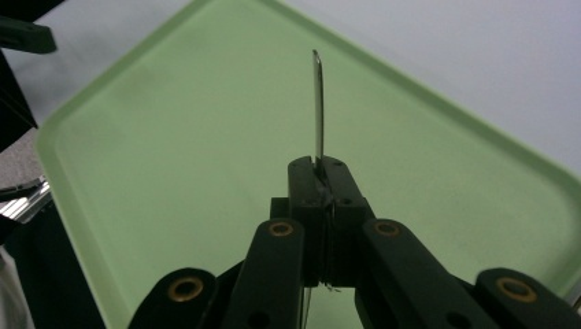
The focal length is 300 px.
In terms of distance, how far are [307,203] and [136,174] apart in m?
0.22

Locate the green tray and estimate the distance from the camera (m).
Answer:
[170, 158], 0.255 m

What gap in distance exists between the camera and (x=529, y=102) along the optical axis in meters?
0.20

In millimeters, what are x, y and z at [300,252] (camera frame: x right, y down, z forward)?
(2, 19, 63)

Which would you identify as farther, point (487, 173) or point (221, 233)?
point (221, 233)

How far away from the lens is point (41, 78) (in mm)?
347

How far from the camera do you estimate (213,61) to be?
28.8 centimetres

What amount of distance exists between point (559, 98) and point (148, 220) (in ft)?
1.01

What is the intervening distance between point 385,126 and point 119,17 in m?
0.35

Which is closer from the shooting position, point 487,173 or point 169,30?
point 487,173

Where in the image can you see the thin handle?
(318, 108)

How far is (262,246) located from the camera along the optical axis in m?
0.07

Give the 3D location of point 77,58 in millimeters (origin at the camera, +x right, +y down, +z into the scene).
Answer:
(-249, -124, 347)

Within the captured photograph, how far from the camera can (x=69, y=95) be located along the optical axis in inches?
12.73

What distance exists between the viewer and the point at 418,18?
251 mm

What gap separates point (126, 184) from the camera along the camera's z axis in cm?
25.5

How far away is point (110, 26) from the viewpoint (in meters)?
0.36

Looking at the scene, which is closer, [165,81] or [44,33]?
[44,33]

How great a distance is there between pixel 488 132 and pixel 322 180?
6.03 inches
